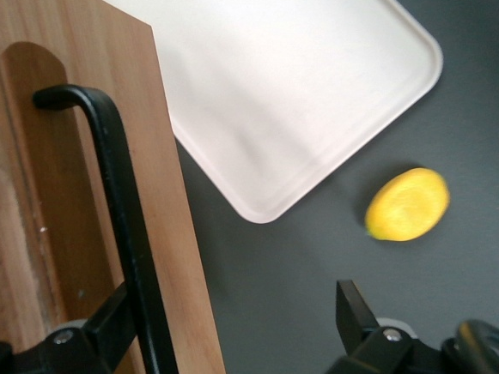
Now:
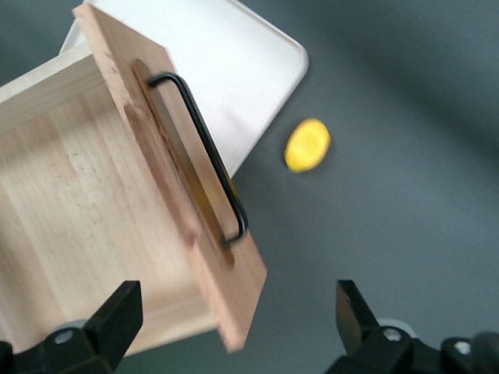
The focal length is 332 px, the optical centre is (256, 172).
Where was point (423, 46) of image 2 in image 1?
out of view
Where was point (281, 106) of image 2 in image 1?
[376, 133]
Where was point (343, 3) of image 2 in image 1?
out of view
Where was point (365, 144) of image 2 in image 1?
out of view
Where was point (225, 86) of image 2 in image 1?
[297, 84]
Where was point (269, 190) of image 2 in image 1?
[326, 249]
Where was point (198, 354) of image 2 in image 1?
out of view
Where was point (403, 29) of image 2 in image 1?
out of view
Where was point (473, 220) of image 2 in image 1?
out of view
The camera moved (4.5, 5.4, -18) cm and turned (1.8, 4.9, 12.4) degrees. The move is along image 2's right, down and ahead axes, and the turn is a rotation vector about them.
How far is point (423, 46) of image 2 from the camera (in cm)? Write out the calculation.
In image 1: out of view, so can't triangulate
Depth: about 48.6 cm
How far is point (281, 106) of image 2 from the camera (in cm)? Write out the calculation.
In image 1: (376, 133)
Lens distortion: small
Without the rotation = (376, 133) rotated by (-1.8, -4.9, -12.4) degrees = (335, 123)
Parallax in x = 335 - 281 = 54 px
Pixels from centre = 335 - 256 = 79 px
Depth = (focal length * move right - pixels from centre * move ahead) / parallax = (332 * 4.5 - 79 * (-18)) / 54 = (1494 - (-1422)) / 54 = 2916 / 54 = 54.0 cm
